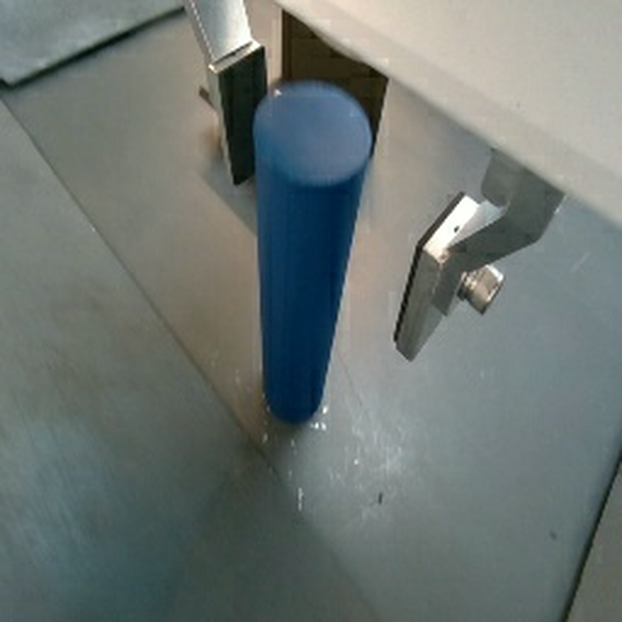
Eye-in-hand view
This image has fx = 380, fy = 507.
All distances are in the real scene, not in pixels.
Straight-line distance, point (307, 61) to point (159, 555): 325 millimetres.
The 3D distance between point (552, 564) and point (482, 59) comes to 236 millimetres.
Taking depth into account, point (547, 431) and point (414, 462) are 96 millimetres apart.
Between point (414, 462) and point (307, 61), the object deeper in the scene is point (307, 61).
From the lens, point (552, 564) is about 216 millimetres away.
